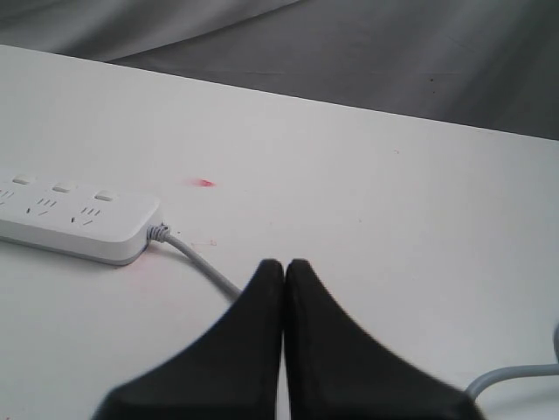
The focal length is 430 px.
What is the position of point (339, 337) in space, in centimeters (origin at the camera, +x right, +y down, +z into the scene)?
(1.1, 2.6, 7.7)

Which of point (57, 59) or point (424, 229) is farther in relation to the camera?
point (57, 59)

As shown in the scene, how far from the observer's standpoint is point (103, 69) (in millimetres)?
742

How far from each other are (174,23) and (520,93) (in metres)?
0.94

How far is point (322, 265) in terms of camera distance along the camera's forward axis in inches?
15.19

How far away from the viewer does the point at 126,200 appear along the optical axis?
392mm

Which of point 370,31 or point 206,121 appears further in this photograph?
point 370,31

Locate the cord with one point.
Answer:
(205, 267)

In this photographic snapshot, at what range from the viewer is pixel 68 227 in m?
0.36

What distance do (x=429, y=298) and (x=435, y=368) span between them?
0.220ft

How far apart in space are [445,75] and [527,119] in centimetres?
24.3

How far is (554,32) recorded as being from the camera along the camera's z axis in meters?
1.02

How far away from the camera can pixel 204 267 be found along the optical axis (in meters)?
0.37

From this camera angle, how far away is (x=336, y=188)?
48.9 cm

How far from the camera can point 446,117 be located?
1.19 m

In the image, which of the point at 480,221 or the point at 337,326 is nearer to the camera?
the point at 337,326

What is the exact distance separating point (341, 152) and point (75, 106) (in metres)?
0.38

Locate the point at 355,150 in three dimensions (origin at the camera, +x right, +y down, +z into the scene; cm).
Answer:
(10.0, -5.5, 56.7)
